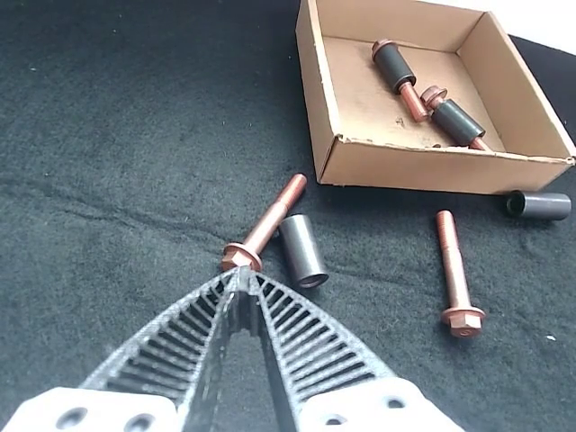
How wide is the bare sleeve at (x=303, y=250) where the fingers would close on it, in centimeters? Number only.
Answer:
1.8
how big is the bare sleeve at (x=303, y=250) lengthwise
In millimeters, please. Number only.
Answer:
43
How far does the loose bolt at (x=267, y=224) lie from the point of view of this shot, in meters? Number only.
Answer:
0.231
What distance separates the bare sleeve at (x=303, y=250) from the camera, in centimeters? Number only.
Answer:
21.5
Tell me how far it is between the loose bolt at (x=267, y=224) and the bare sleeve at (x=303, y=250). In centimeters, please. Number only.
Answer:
2.9
